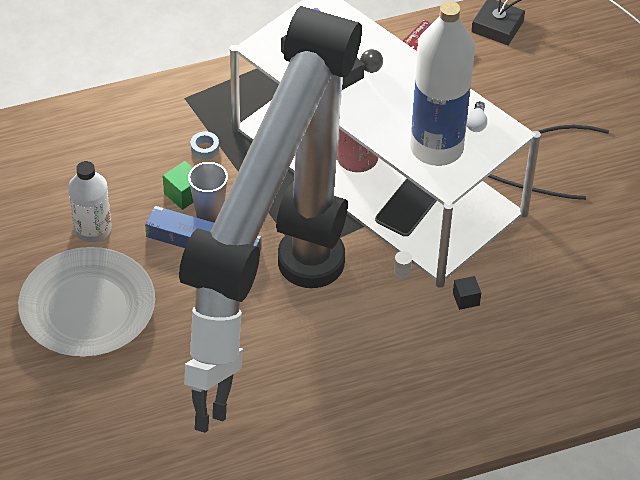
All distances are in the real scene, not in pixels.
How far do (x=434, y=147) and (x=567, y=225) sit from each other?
35.3 cm

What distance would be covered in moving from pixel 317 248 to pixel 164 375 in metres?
0.33

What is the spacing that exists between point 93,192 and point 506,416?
30.21 inches

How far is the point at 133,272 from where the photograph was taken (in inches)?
126.48

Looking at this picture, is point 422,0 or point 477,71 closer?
point 477,71

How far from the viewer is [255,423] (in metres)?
3.05

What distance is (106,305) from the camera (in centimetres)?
318.6

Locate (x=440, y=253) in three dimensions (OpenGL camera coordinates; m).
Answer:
(0.196, -0.022, -3.156)

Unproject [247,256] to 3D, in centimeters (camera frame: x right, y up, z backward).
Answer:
(-10.5, -2.4, -279.7)

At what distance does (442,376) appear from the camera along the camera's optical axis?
10.214 feet

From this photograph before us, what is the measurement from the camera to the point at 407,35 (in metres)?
3.59

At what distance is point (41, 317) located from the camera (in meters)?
3.16

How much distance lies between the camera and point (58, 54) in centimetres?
439.6

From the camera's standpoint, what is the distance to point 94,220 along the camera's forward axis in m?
3.23

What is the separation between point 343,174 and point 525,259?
354 mm

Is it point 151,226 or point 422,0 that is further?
point 422,0

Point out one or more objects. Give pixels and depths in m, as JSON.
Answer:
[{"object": "cube", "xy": [467, 292], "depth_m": 3.175}, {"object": "bottle", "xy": [89, 204], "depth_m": 3.196}]

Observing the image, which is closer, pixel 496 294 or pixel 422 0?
pixel 496 294
